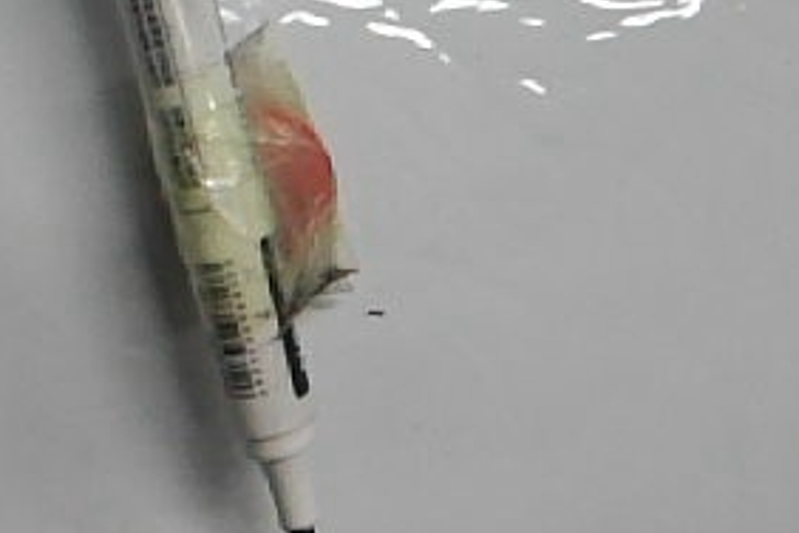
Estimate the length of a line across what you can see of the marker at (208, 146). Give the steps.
Physical span ≈ 1.6 cm
Edge pixels: (153, 160), (250, 136)
Span in the image = √((250 - 153)² + (160 - 136)²) = 100 px
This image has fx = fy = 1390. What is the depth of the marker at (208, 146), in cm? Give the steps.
Depth = focal length × physical span / span in the image = 1390 × 1.6 / 100 = 22.2 cm
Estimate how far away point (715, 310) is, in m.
0.26
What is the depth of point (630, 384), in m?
0.26
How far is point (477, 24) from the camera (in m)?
0.24
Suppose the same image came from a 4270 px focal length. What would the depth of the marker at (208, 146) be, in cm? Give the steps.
Depth = focal length × physical span / span in the image = 4270 × 1.6 / 100 = 68.3 cm
